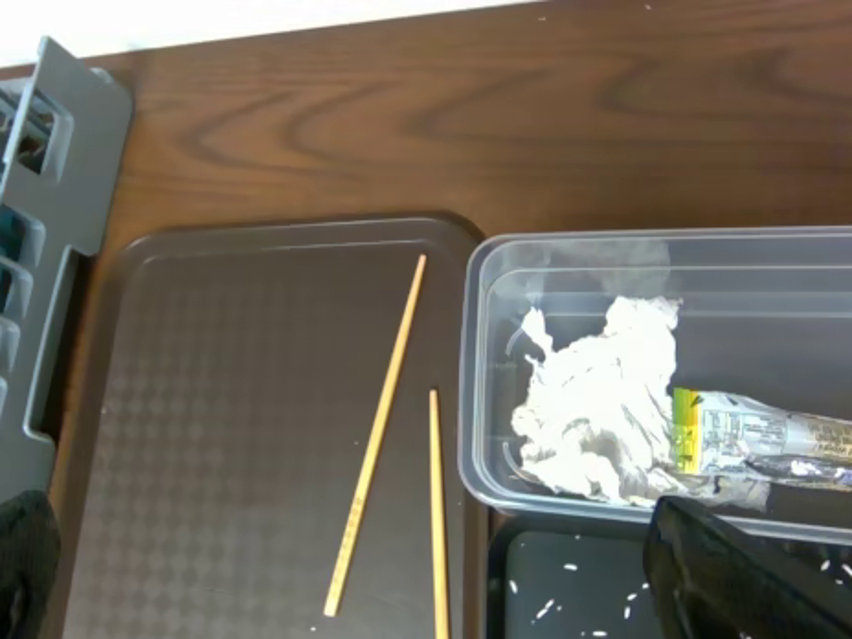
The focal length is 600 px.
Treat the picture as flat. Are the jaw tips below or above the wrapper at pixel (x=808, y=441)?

below

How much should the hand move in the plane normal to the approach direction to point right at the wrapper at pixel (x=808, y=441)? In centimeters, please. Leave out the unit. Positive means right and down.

[23.4, 10.5]

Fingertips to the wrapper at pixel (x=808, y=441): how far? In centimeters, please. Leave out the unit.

31.1

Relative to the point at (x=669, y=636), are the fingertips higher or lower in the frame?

higher

